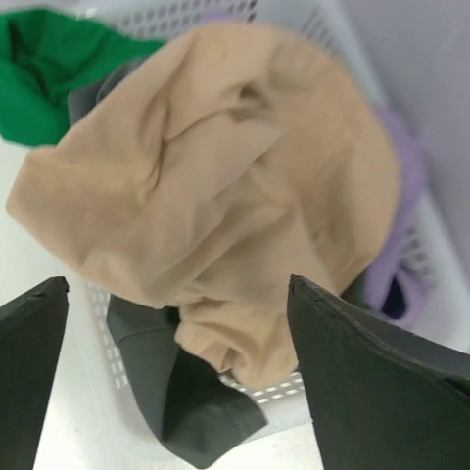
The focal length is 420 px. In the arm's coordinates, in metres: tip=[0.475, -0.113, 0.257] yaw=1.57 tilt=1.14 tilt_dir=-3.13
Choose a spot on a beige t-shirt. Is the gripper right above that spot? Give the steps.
Beige t-shirt: at (208, 187)
Spot straight below the gripper: (181, 311)
Error right in the picture ≈ 0.014 m
Error up in the picture ≈ 0.060 m
Picture right, in the arm's axes = (cos(yaw), sin(yaw)) = (cos(1.57), sin(1.57)) = (0.001, 1.000)
Picture up, in the arm's axes = (-sin(yaw), cos(yaw)) = (-1.000, 0.001)
Move = error right × picture right + error up × picture up = 0.014 × (0.001, 1.000) + 0.060 × (-1.000, 0.001) = (-0.060, 0.014) m
New position = tip + move = (0.475, -0.113) + (-0.060, 0.014) = (0.415, -0.099) m
Length of the move = √((-0.060)² + 0.014²) = 0.062 m
Lined up (within 0.02 m)? 0.062 ≥ 0.02, so no
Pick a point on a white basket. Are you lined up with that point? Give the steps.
White basket: at (444, 265)
Spot straight below the gripper: (181, 311)
Error right in the picture ≈ 0.185 m
Error up in the picture ≈ 0.035 m
Picture right, in the arm's axes = (cos(yaw), sin(yaw)) = (cos(1.57), sin(1.57)) = (0.001, 1.000)
Picture up, in the arm's axes = (-sin(yaw), cos(yaw)) = (-1.000, 0.001)
Move = error right × picture right + error up × picture up = 0.185 × (0.001, 1.000) + 0.035 × (-1.000, 0.001) = (-0.035, 0.185) m
New position = tip + move = (0.475, -0.113) + (-0.035, 0.185) = (0.440, 0.072) m
Length of the move = √((-0.035)² + 0.185²) = 0.188 m
Lined up (within 0.02 m)? 0.188 ≥ 0.02, so no
